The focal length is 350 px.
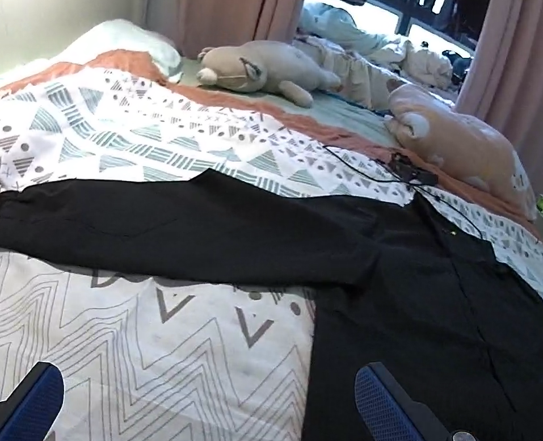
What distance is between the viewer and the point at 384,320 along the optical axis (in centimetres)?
37.0

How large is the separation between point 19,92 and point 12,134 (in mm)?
123

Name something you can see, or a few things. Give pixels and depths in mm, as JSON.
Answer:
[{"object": "patterned bedspread", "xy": [91, 351], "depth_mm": 223}, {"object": "large black long-sleeved shirt", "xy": [431, 322], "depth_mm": 392}]

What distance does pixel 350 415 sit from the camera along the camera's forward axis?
9.59 inches

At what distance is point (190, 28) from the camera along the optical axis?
4.552ft

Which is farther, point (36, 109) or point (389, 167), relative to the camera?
point (389, 167)

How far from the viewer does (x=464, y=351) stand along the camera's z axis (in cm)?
37.0

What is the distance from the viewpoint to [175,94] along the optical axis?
0.792 m

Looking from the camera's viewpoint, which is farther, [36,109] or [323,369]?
[36,109]

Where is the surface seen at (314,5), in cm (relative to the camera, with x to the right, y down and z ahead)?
(30.1, -122.8, 172.8)

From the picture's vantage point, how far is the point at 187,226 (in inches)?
15.58

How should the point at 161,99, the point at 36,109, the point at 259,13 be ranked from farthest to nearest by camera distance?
the point at 259,13, the point at 161,99, the point at 36,109

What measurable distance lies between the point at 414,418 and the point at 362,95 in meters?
1.630

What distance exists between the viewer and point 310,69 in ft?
4.068

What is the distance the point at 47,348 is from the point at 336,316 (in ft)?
0.876

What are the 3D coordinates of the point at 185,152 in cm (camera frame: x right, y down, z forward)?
(-14.9, -12.3, 60.0)

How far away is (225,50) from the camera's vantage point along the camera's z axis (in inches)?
41.55

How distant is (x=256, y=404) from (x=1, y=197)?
371mm
